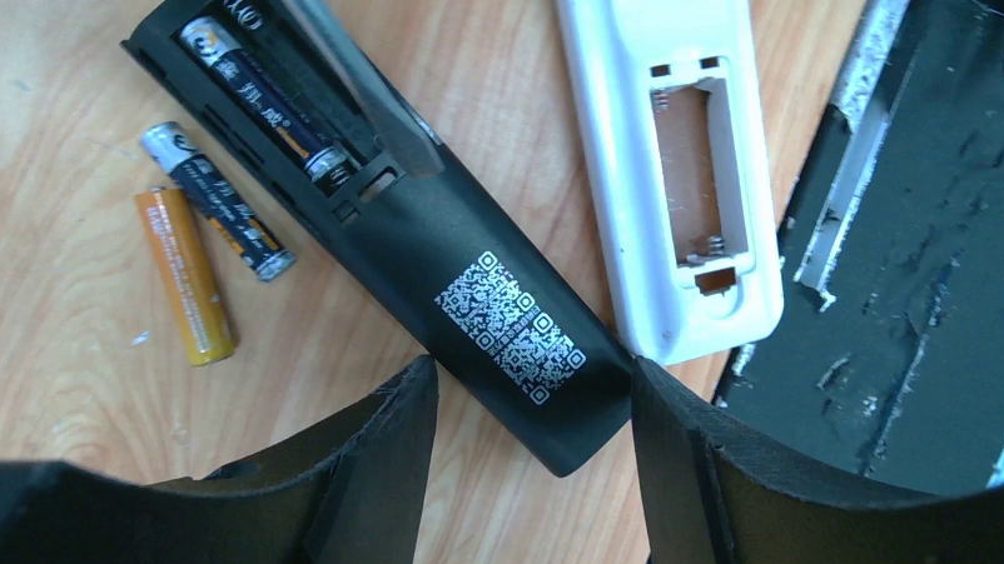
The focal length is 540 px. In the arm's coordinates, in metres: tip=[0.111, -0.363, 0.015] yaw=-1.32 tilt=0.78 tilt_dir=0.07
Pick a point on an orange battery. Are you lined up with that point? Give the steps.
Orange battery: pixel (165, 215)
Spot straight below the gripper: (534, 368)
Offset right in the image ≈ -0.091 m
Offset up in the image ≈ 0.040 m
Image right, in the arm's axes = (cos(yaw), sin(yaw)) = (cos(-1.32), sin(-1.32)) = (0.248, -0.969)
Image up, in the arm's axes = (-sin(yaw), cos(yaw)) = (0.969, 0.248)
Move = offset right × image right + offset up × image up = -0.091 × (0.248, -0.969) + 0.040 × (0.969, 0.248) = (0.016, 0.098) m
Target = tip + move = (0.111, -0.363) + (0.016, 0.098) = (0.127, -0.265) m
Length of the move = √(0.016² + 0.098²) = 0.099 m
Lined up (within 0.02 m)? 0.099 ≥ 0.02, so no
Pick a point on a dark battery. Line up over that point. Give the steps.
Dark battery: pixel (210, 193)
Spot straight below the gripper: (534, 368)
Offset right in the image ≈ -0.079 m
Offset up in the image ≈ 0.045 m
Image right, in the arm's axes = (cos(yaw), sin(yaw)) = (cos(-1.32), sin(-1.32)) = (0.248, -0.969)
Image up, in the arm's axes = (-sin(yaw), cos(yaw)) = (0.969, 0.248)
Move = offset right × image right + offset up × image up = -0.079 × (0.248, -0.969) + 0.045 × (0.969, 0.248) = (0.024, 0.088) m
Target = tip + move = (0.111, -0.363) + (0.024, 0.088) = (0.135, -0.275) m
Length of the move = √(0.024² + 0.088²) = 0.091 m
Lined up before moving (within 0.02 m)? 0.091 ≥ 0.02, so no
